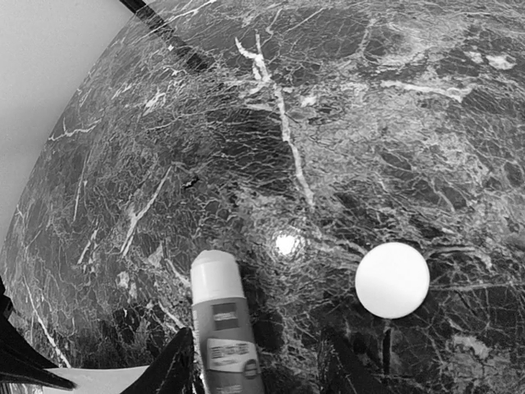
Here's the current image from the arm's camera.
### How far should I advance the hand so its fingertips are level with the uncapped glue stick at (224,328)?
6 mm

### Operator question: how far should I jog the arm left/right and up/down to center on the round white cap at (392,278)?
Right 40 mm and up 34 mm

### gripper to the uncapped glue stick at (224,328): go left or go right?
Left

